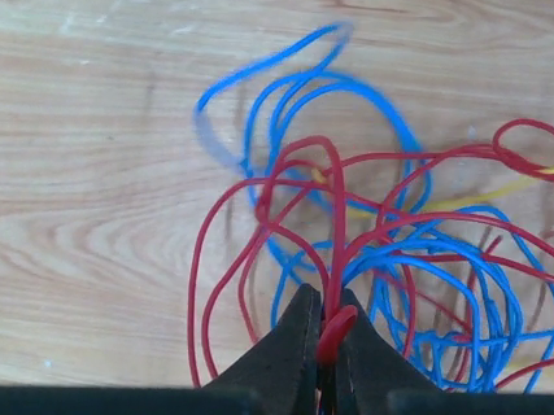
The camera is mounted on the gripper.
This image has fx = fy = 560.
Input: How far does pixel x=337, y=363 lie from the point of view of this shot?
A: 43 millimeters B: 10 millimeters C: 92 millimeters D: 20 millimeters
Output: C
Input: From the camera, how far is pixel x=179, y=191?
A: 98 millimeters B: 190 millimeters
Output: B
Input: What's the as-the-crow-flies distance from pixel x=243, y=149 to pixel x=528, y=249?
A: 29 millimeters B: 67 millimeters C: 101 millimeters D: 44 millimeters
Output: C
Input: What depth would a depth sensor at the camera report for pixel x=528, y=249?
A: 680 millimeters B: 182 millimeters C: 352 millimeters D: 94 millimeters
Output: B
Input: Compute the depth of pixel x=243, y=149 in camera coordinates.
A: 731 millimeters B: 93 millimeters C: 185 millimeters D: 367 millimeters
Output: C
